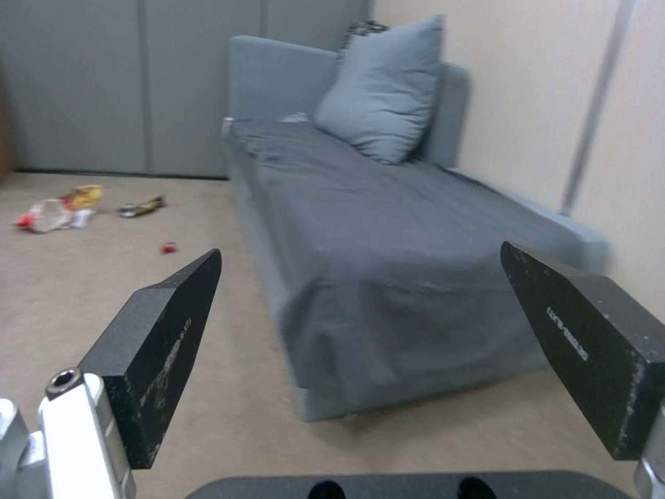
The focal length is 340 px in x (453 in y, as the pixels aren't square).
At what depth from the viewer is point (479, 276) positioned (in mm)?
672

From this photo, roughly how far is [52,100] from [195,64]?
612mm

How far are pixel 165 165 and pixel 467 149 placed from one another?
144.1 centimetres

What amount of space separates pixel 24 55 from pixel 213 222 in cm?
94.7

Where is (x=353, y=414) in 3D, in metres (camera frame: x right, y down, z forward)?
(0.039, 0.243, 0.661)

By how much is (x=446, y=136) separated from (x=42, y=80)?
167.5 centimetres

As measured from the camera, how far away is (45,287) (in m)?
0.855

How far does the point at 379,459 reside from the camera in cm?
60.8

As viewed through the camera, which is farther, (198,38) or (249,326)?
(198,38)

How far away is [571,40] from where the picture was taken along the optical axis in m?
0.785

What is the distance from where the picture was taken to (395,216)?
27.71 inches

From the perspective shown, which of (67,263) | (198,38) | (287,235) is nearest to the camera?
(287,235)

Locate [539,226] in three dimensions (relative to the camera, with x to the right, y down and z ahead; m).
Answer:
(0.482, -0.040, 0.786)

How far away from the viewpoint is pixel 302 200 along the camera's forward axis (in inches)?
26.96

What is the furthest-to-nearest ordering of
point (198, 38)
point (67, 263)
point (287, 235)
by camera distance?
1. point (198, 38)
2. point (67, 263)
3. point (287, 235)

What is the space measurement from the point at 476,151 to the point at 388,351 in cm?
73.2

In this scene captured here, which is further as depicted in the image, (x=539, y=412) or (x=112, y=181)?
(x=112, y=181)

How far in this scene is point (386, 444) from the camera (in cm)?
63.6

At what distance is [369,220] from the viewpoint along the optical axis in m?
0.660

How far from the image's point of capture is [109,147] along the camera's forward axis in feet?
5.260

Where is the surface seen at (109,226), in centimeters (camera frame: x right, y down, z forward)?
(-79.8, -6.0, 118.7)

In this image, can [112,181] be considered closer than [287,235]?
No

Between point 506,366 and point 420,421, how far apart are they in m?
0.285
